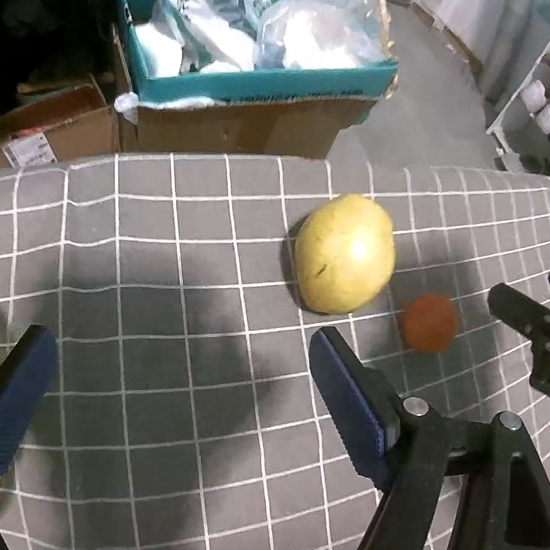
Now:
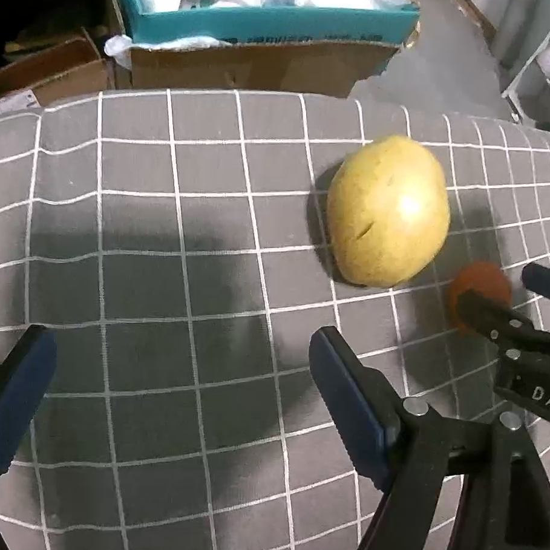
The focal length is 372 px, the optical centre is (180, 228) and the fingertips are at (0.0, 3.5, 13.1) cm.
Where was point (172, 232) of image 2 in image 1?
[173, 271]
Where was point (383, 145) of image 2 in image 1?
[341, 202]
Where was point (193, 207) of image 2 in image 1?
[189, 251]
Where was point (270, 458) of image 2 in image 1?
[249, 449]
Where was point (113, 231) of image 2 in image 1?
[127, 269]
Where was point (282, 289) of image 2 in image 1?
[259, 316]
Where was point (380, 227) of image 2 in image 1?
[332, 268]
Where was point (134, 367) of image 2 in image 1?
[144, 372]
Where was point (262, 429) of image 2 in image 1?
[242, 426]
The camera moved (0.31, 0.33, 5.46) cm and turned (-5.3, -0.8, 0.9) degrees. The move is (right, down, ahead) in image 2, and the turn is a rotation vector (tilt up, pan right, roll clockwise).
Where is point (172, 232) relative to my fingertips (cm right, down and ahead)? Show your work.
Same point in image 1: (173, 271)
Lens distortion: small
Without the rotation = (173, 271) rotated by (5.3, 0.8, -0.9) degrees = (179, 236)
Shift in x = 179 − 172 = 7 px, too small to triangulate
Depth by eye ≈ 18.6 cm
Right of the camera = (x − centre x) × depth / focal length = (172 − 180) × 18.6 / 372 = -0.4 cm
Down from the camera = (y − centre y) × depth / focal length = (232 − 228) × 18.6 / 372 = 0.2 cm
Offset = (right, down, depth) − fingertips = (-0.4, 0.2, 18.6) − (0.0, 3.5, 13.1) = (-0.4, -3.3, 5.5) cm
Would the fingertips close on that exact spot? no
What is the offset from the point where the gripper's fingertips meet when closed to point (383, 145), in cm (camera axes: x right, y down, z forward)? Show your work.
Same point in image 1: (341, 202)
Lens distortion: too large to triangulate
Depth by eye ≈ 16.1 cm
Right of the camera ≈ 10.0 cm
Down from the camera ≈ -4.1 cm
Offset = (right, down, depth) − fingertips = (10.0, -4.1, 16.1) − (0.0, 3.5, 13.1) = (10.0, -7.6, 3.0) cm
Would the fingertips close on that exact spot? no
